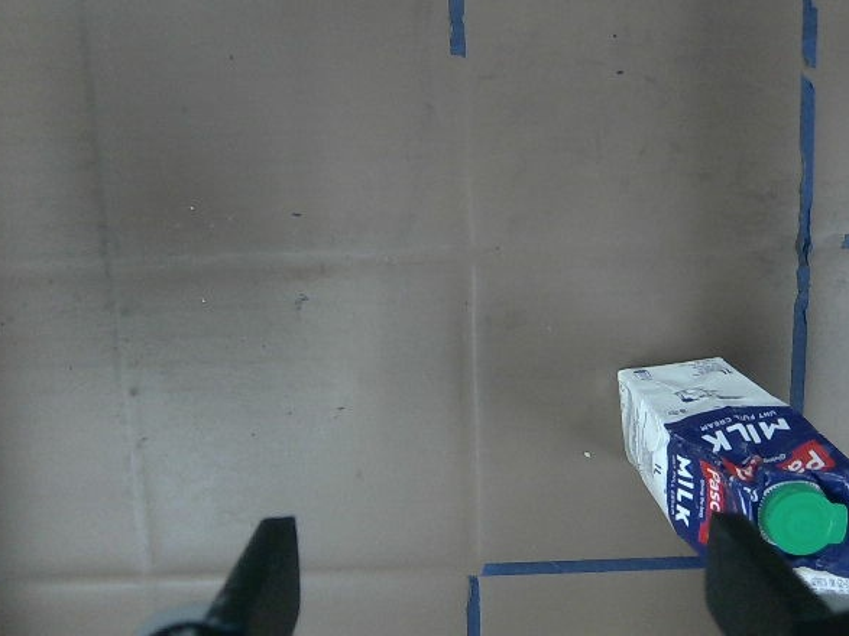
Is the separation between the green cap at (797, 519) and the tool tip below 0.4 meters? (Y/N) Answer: Y.
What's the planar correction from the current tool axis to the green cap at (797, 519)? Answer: 0.141 meters right, 0.057 meters down.
